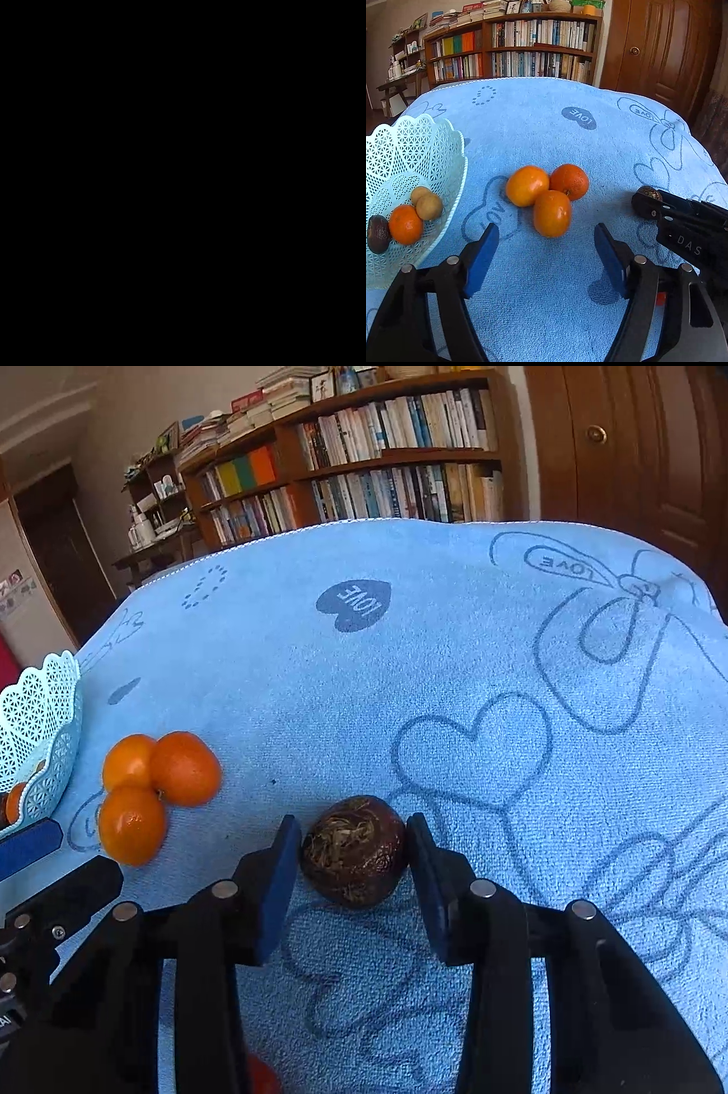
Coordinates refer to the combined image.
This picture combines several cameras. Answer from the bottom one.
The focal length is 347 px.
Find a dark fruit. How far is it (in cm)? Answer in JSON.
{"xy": [353, 850], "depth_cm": 10.6}
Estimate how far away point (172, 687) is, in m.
0.24
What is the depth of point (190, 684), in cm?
23.5
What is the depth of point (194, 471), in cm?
129.1
